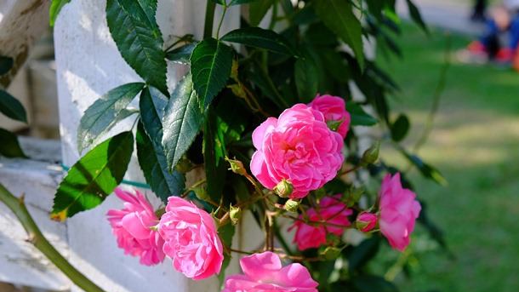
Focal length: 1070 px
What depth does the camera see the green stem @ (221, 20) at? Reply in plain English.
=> From where the picture was taken, the green stem @ (221, 20) is about 0.545 m away.
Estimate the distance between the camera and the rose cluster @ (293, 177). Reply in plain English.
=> The rose cluster @ (293, 177) appears at a camera distance of 0.537 m.
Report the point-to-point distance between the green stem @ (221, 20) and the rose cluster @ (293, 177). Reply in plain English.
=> The 3D distance between the green stem @ (221, 20) and the rose cluster @ (293, 177) comes to 0.089 m.
